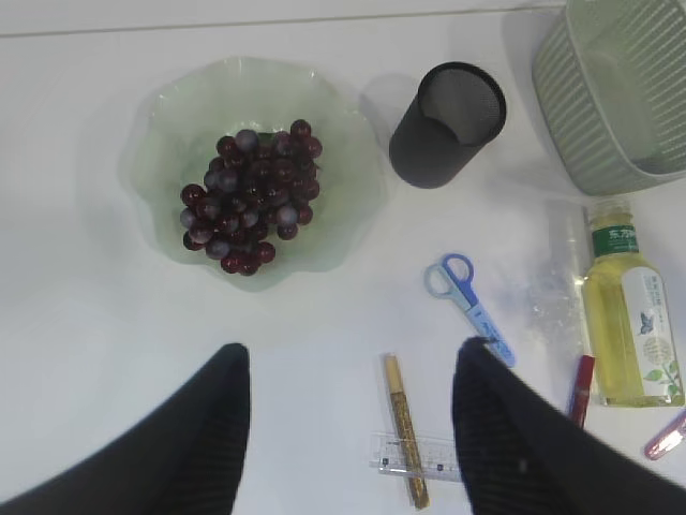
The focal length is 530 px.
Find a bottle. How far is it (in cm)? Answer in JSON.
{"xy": [629, 332], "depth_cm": 49.6}
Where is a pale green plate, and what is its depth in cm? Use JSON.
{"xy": [237, 93], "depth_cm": 50.8}
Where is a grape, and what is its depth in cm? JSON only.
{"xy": [191, 193], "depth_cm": 42.1}
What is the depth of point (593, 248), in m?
0.574
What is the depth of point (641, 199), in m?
0.605
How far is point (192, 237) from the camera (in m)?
0.416
